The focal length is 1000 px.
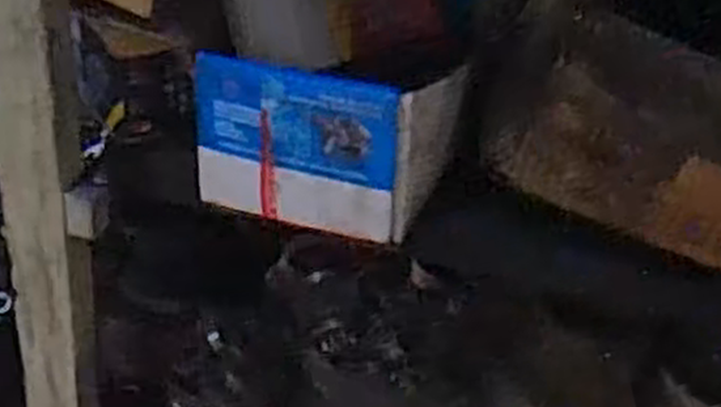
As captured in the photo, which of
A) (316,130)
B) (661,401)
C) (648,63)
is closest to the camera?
(648,63)

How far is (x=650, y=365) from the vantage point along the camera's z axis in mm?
948

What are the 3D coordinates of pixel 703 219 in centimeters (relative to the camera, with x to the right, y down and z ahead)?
(25.7, 1.2, 76.1)

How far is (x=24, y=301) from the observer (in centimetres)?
96.1

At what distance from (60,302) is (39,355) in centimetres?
7.9

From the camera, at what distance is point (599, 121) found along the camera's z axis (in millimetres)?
766

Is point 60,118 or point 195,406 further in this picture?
point 195,406

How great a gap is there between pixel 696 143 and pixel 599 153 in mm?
73

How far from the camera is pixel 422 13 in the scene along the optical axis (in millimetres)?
929

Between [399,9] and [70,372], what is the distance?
1.564 ft

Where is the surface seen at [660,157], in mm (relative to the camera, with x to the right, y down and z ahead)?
(220, -33, 747)

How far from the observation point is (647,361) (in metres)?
0.948

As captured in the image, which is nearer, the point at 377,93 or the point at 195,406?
the point at 377,93

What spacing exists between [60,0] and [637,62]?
453mm

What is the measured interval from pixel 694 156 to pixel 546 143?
0.386 ft

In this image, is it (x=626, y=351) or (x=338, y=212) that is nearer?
(x=338, y=212)

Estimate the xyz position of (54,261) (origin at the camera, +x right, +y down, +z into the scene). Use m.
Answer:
(-0.284, 0.053, 0.912)

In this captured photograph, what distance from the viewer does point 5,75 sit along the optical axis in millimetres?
813

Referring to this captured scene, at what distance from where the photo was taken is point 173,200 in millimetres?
974

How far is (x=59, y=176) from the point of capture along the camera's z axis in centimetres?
85.9

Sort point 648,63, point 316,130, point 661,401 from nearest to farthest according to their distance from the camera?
point 648,63 < point 316,130 < point 661,401

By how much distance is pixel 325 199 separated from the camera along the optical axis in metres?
0.844

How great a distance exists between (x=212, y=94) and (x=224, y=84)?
0.58 inches
